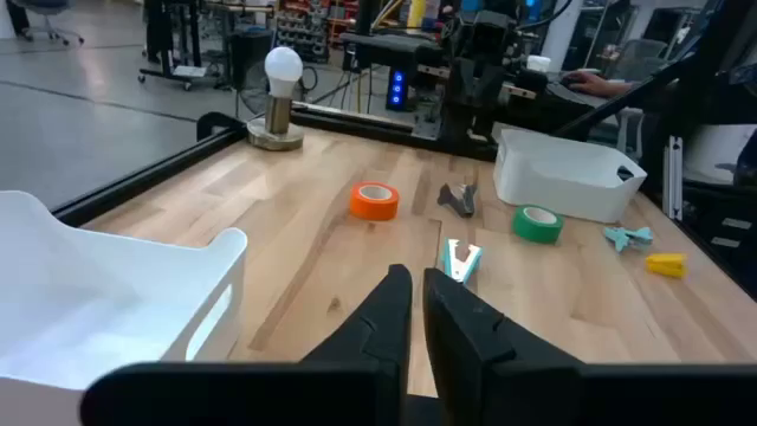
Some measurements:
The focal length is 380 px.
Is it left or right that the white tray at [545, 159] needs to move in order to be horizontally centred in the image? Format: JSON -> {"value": "left"}
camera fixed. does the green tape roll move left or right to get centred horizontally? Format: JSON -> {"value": "left"}
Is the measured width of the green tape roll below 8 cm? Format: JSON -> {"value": true}
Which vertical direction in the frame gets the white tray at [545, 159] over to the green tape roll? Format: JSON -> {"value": "down"}
